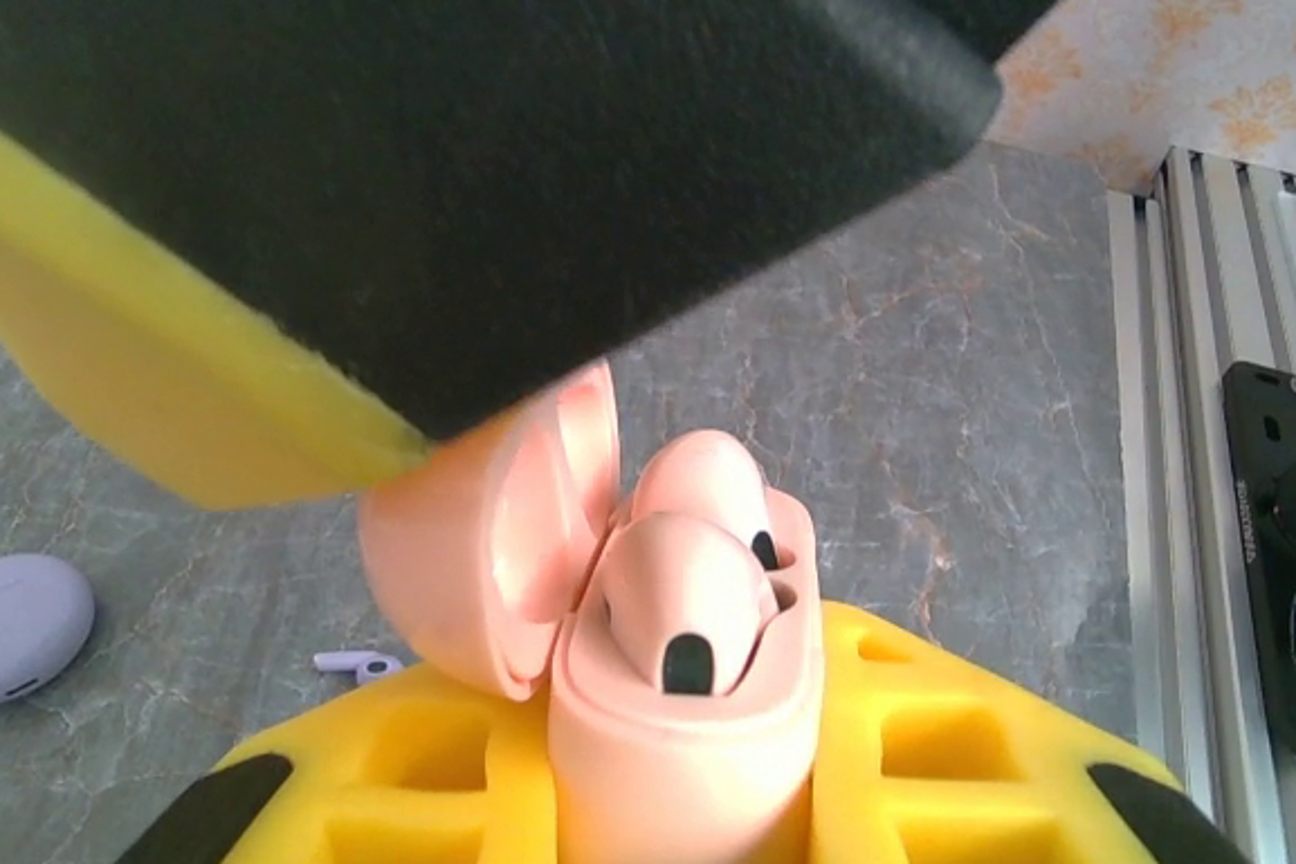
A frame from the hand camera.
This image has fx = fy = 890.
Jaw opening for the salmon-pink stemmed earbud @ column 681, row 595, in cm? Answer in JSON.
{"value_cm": 1.2}
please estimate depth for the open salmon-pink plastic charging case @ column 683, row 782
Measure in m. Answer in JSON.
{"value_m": 0.057}
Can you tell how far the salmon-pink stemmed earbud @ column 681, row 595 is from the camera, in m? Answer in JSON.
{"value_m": 0.061}
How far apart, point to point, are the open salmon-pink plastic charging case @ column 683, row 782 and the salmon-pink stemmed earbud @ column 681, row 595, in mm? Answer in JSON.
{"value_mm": 12}
